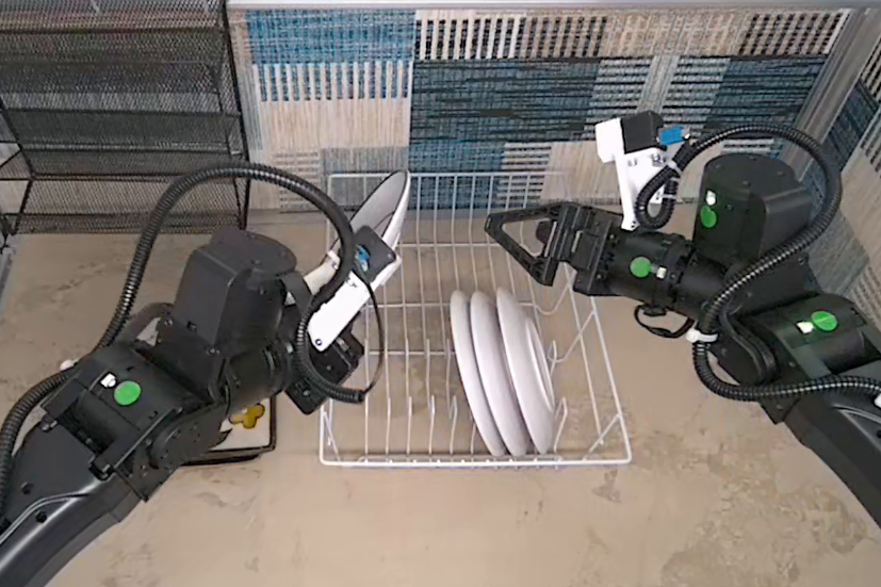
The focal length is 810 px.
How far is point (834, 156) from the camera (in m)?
1.107
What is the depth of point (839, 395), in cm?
48.9
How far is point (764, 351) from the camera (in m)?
0.521
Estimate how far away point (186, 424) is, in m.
0.470
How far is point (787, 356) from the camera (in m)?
0.510
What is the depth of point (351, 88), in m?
1.104
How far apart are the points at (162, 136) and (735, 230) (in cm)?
83.0
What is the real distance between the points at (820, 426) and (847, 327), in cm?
6.8
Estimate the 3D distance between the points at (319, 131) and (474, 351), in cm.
45.4
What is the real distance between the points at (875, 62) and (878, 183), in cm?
15.4
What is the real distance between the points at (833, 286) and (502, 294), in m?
0.536
